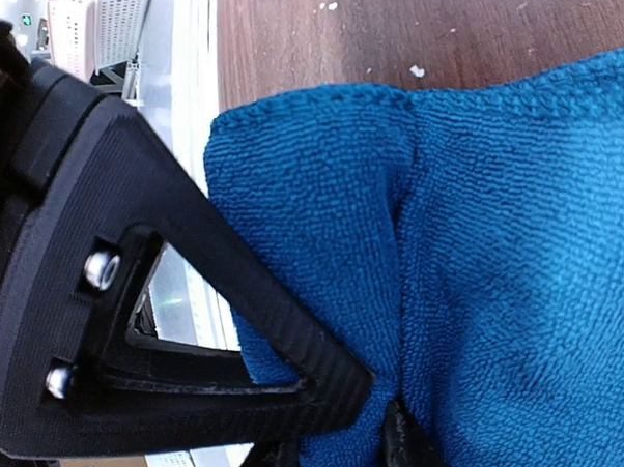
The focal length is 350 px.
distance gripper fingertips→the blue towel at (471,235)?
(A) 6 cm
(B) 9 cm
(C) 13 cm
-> A
